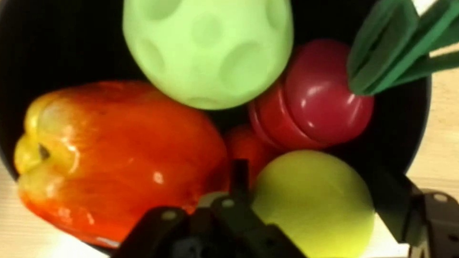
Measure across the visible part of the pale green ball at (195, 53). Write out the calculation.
Real size ≈ 5.7 cm
Edges: (131, 53), (290, 53)
Apparent size = 290 − 131 = 159 px
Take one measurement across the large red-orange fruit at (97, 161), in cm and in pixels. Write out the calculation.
Real size ≈ 7.4 cm
Edges: (21, 199), (201, 112)
Apparent size = √((201 − 21)² + (199 − 112)²) = 200 px
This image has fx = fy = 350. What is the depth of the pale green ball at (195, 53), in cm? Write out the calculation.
Depth = focal length × real size ÷ apparent size = 350 × 5.7 ÷ 159 = 12.5 cm
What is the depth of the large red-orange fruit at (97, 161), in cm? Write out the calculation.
Depth = focal length × real size ÷ apparent size = 350 × 7.4 ÷ 200 = 12.9 cm
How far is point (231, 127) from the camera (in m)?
0.198
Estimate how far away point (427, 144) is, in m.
0.234
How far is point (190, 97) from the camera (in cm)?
12.9
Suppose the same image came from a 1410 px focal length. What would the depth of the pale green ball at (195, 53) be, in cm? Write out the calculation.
Depth = focal length × real size ÷ apparent size = 1410 × 5.7 ÷ 159 = 50.5 cm
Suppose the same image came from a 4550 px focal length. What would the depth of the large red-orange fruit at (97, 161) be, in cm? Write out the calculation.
Depth = focal length × real size ÷ apparent size = 4550 × 7.4 ÷ 200 = 168.3 cm
